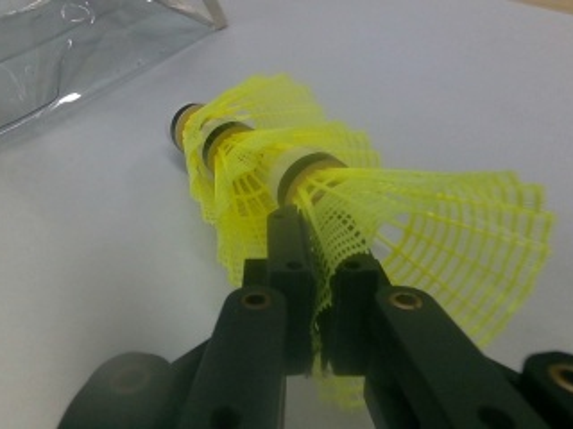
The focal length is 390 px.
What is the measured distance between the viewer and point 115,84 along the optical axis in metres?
0.255

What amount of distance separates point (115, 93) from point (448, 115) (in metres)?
0.201

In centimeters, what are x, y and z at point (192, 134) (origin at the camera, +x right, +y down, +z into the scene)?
(-4.2, -3.5, 17.0)

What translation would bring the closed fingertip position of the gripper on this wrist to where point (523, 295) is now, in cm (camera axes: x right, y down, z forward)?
(6.9, 1.7, 1.0)

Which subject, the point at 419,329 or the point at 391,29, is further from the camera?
the point at 391,29

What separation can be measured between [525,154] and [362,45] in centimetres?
12.6

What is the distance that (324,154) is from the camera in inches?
4.64

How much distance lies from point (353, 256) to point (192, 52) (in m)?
0.241

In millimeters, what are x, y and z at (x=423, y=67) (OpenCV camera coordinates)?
(81, -87, 232)

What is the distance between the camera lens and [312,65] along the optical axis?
0.806 feet

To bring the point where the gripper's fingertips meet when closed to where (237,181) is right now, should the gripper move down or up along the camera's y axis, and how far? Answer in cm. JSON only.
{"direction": "up", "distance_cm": 2.1}

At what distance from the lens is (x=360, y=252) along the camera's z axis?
8.5cm

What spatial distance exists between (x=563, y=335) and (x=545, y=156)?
8.6 cm

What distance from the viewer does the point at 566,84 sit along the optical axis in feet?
0.684

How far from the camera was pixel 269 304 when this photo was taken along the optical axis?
7.0cm

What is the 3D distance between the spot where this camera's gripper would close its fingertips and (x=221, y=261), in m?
0.056

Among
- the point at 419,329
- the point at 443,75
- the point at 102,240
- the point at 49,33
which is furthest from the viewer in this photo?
the point at 49,33

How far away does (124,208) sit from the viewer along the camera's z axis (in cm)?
18.3

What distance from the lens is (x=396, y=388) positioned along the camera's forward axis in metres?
0.066

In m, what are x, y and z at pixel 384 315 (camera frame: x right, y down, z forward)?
(0.017, 0.018, 0.068)

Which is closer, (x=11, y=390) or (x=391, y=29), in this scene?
(x=11, y=390)

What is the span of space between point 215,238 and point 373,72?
143mm

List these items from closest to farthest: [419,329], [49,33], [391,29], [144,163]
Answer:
[419,329] → [144,163] → [391,29] → [49,33]

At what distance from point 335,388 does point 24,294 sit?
0.134 metres

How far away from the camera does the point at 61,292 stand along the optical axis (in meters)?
0.156

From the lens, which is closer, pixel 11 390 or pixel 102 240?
pixel 11 390

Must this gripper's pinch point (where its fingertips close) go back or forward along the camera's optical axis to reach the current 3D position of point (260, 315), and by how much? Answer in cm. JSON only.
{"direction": "back", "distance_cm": 4.6}
